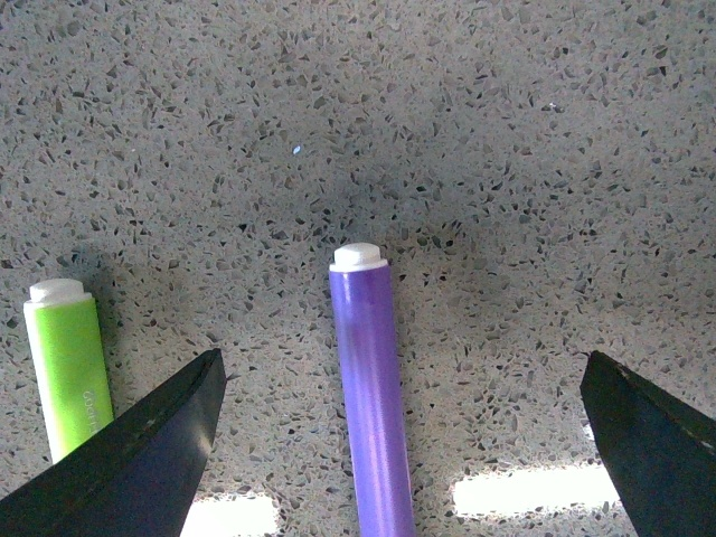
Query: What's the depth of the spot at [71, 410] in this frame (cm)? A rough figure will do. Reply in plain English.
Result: It's about 11 cm away.
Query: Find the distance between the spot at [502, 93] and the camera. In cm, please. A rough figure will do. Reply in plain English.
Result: The depth is 12 cm.
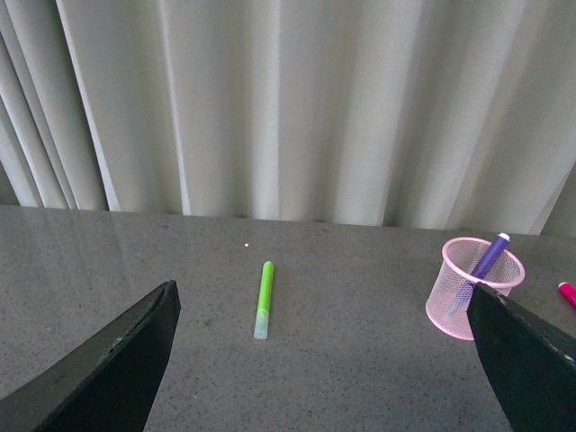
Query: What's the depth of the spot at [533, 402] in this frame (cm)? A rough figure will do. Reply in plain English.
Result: It's about 8 cm away.
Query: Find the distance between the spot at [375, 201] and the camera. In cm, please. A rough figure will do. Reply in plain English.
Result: The depth is 63 cm.
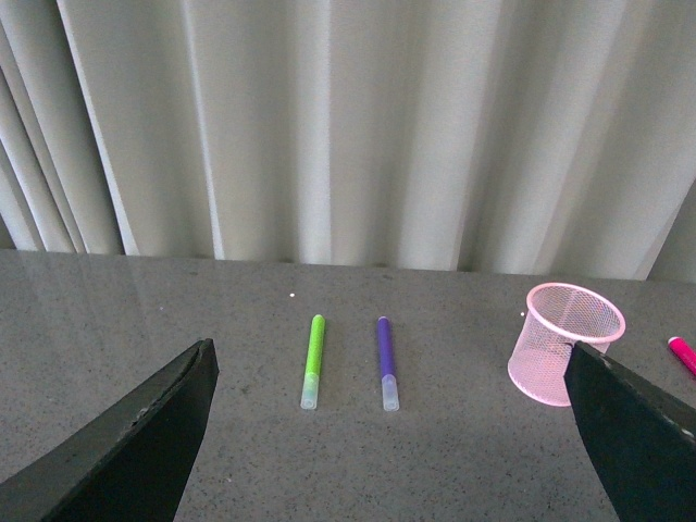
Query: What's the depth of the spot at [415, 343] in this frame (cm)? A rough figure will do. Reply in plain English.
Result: It's about 52 cm away.
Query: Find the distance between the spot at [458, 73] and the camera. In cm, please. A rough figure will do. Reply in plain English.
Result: The depth is 51 cm.
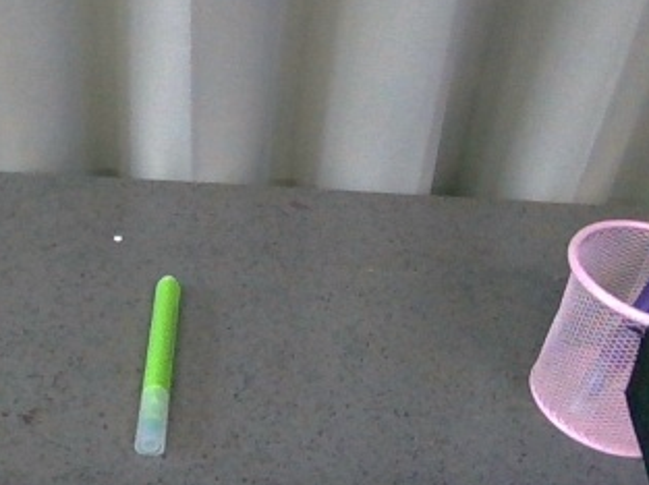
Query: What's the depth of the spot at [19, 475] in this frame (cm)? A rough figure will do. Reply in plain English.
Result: It's about 40 cm away.
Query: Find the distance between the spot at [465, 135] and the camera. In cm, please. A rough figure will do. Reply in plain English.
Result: The depth is 70 cm.
